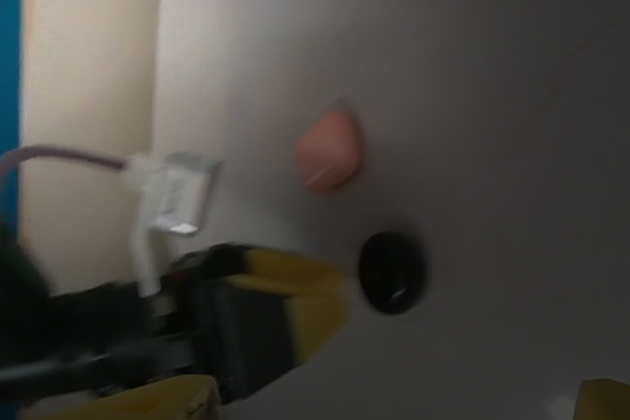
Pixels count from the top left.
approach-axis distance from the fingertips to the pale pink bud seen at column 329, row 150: 0.27 metres
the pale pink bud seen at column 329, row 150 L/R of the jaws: left
